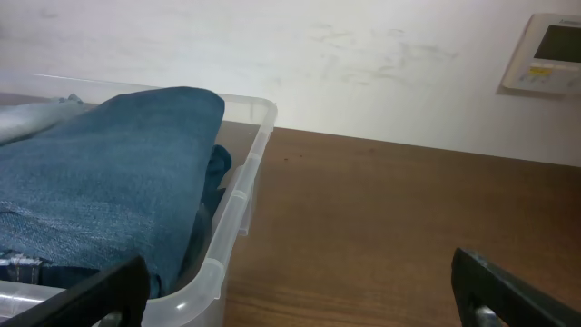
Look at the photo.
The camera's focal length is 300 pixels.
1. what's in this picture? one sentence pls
A clear plastic bin holding dark blue fabric sits on a brown wooden surface, with a white wall and a control panel behind it.
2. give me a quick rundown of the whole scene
On the left there's a clear plastic bin with folded dark blue fabric and something pale in it, and the brown wood surface to its right is mostly empty. A white wall runs along the back, with a white panel with a dark screen at the upper right. Two dark gripper fingers poke in at the bottom corners.
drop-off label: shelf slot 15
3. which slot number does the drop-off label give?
The label says slot 15.
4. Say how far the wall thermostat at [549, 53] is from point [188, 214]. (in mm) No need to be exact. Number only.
619
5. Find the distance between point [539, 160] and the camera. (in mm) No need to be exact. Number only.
589
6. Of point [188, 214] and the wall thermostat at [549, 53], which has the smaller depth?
point [188, 214]
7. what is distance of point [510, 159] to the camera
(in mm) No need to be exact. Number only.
593
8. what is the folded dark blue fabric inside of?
a clear plastic bin
